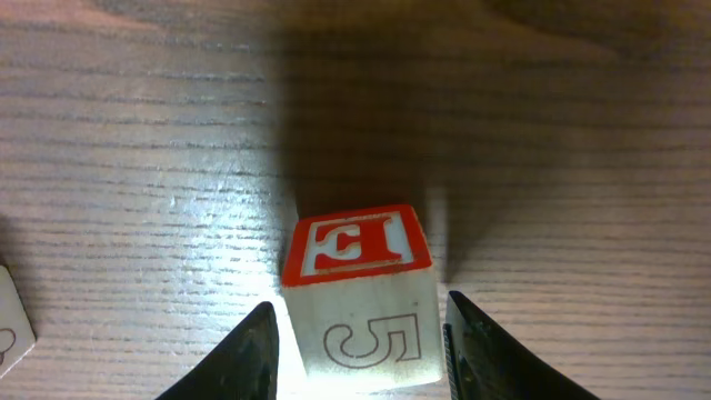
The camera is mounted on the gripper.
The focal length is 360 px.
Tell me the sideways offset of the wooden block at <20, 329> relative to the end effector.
Left by 96 millimeters.
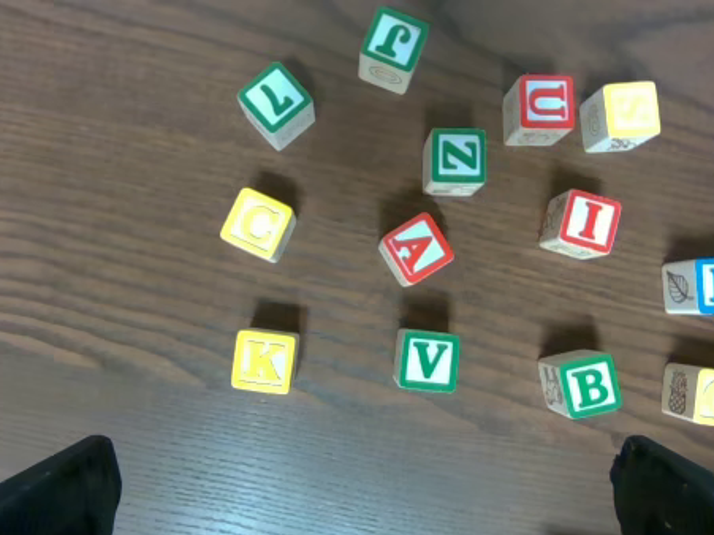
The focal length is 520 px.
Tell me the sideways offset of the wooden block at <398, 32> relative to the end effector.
Right by 20 millimeters.
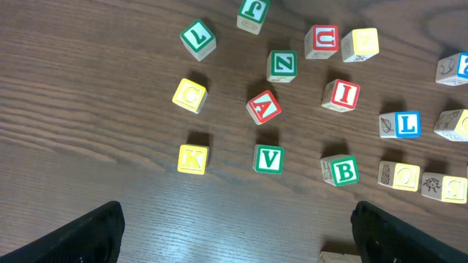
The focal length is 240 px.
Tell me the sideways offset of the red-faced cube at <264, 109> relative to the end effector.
Right by 33 millimeters.
